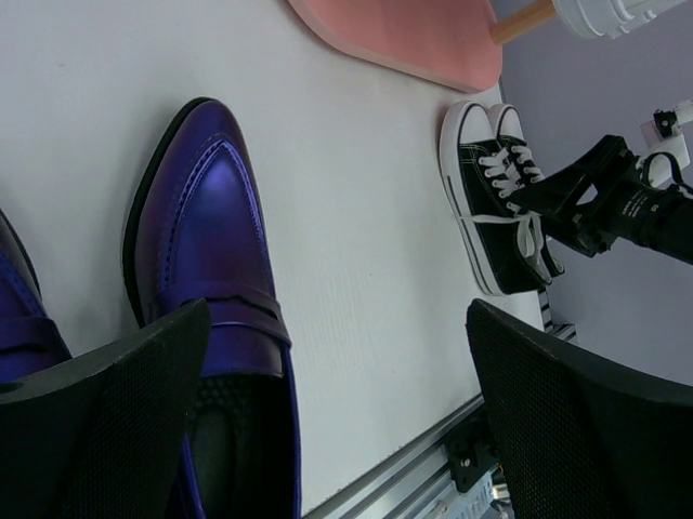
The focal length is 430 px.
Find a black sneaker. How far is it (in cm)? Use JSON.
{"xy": [504, 240], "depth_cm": 53.2}
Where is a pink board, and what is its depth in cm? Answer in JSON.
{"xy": [434, 40], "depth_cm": 50.7}
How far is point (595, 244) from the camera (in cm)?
46.4
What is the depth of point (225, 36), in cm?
35.0
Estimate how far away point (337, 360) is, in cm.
39.0
